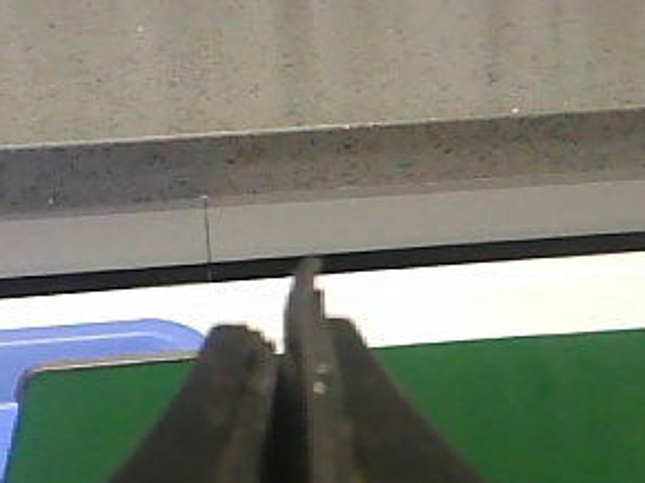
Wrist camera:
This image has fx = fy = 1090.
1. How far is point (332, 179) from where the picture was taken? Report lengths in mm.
616 mm, roughly.
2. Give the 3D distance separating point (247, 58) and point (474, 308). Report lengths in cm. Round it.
Approximately 22 cm.
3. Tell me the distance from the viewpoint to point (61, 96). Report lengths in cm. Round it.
The camera is 65 cm from point (61, 96).
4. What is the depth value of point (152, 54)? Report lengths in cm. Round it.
That's 71 cm.
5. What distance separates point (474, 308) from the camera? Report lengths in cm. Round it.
Close to 61 cm.
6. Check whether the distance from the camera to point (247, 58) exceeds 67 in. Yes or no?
no
